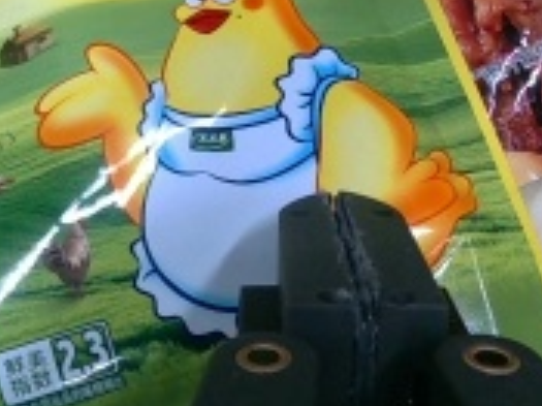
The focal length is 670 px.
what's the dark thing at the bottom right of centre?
black robot gripper
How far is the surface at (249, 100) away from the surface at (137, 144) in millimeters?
21
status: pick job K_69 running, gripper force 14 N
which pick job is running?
K_69
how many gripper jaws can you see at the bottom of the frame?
two
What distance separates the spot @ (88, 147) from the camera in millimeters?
115
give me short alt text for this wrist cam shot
A black gripper in front of shiny green packaging printed with a cartoon chicken in an apron.
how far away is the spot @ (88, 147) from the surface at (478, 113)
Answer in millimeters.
70
